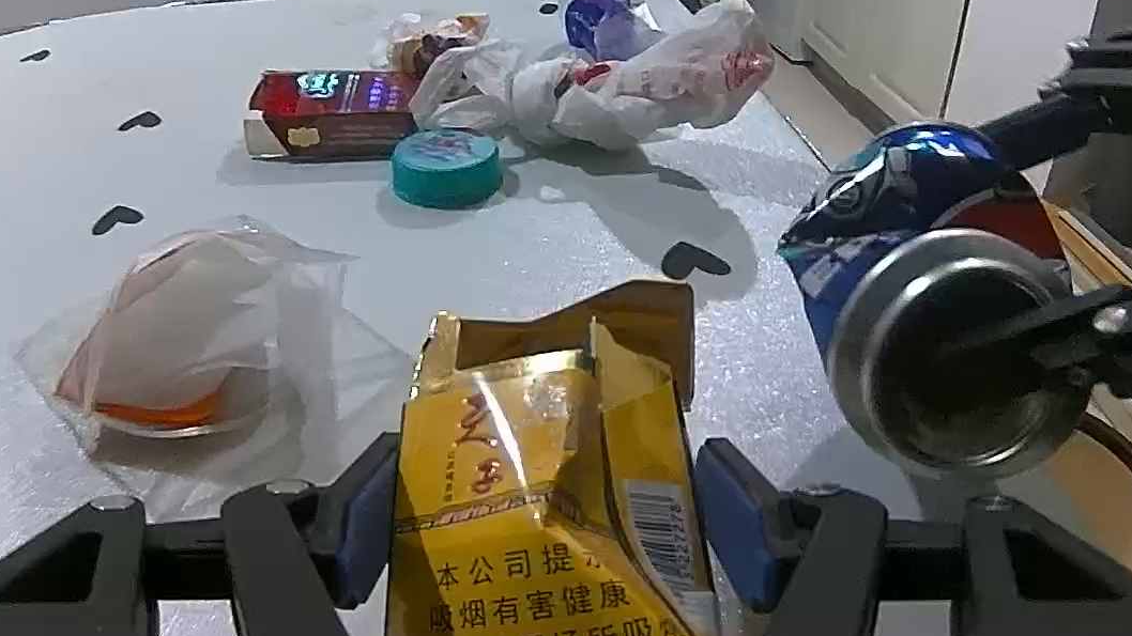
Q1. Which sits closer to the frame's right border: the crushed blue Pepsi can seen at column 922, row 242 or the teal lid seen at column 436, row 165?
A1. the crushed blue Pepsi can

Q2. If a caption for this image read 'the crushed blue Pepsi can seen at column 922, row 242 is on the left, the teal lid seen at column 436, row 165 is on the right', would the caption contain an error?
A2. yes

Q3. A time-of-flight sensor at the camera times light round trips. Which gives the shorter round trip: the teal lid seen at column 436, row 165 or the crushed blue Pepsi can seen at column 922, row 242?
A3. the crushed blue Pepsi can

